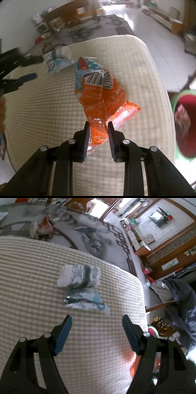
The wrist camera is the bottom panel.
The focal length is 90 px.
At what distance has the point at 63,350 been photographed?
14.7 cm

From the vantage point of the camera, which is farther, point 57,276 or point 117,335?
point 117,335

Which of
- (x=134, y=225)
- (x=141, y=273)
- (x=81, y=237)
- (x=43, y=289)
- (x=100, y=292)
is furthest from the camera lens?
(x=134, y=225)

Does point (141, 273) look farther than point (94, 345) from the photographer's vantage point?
Yes

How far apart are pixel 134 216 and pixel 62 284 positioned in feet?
13.433

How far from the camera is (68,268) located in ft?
0.432

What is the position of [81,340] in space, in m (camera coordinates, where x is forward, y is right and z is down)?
(0.171, -0.034, 0.092)

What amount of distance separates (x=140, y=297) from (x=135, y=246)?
2.402 metres

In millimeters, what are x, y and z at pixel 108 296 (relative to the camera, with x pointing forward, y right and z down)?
(242, 27, 0)

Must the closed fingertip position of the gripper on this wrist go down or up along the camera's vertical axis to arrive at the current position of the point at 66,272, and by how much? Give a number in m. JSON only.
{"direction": "up", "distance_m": 0.066}

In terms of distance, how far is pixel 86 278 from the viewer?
6.30 inches

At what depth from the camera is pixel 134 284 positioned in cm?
32.6

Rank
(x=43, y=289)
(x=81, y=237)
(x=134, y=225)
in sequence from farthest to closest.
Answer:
(x=134, y=225)
(x=81, y=237)
(x=43, y=289)

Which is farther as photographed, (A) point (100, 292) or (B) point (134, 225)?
(B) point (134, 225)

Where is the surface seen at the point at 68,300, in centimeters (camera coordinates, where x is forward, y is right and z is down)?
(15.9, -5.3, 0.8)

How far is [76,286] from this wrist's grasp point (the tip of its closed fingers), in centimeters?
6.4

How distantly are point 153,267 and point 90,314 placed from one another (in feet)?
8.011

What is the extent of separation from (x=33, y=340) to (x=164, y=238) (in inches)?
113.30

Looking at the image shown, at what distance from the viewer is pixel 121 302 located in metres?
0.261

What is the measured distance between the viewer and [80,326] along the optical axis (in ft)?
0.594

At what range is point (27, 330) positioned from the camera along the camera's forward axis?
123 mm

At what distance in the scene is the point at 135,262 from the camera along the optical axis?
200.6cm

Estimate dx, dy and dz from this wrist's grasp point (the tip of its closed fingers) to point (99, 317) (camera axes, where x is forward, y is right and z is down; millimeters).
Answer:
(78, 4, 19)

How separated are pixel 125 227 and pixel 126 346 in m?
3.440

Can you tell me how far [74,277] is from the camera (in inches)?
5.64

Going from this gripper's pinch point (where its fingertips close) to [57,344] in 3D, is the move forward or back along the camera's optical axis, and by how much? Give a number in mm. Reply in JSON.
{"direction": "back", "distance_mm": 63}

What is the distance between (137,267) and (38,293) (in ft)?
7.149
